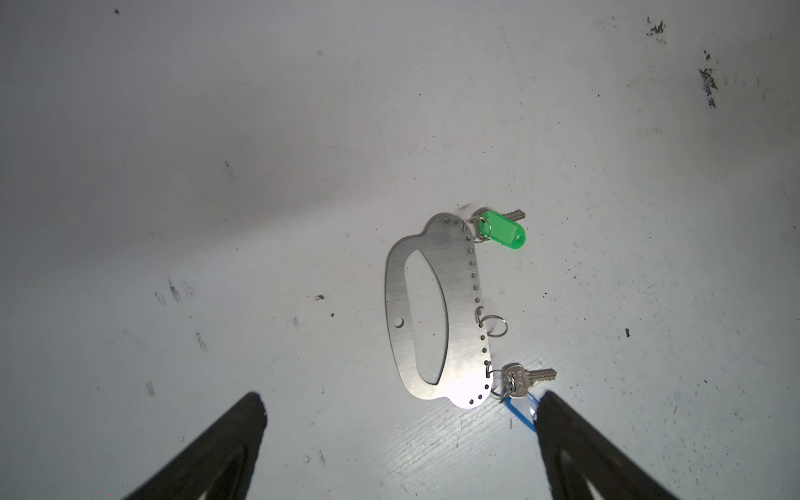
[request] Which way is the green tag from the gripper, left or right? Tell me briefly.
[reply] Looks like right.
[request] From the fingertips, how far forward (along the gripper axis) is the green tag (cm)? Tell me briefly.
[reply] 17 centimeters from the fingertips.
